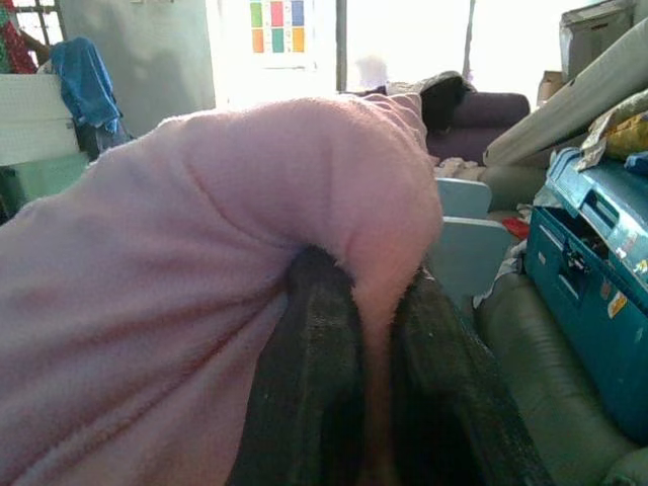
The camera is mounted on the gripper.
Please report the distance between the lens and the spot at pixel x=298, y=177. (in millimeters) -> 88 mm
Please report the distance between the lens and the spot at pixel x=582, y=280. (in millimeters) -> 712 mm
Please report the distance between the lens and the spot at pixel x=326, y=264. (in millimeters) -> 86 mm
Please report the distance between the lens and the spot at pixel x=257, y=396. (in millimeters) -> 60 mm
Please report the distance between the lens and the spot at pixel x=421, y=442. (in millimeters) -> 61 mm
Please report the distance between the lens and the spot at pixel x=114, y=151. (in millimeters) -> 114 mm
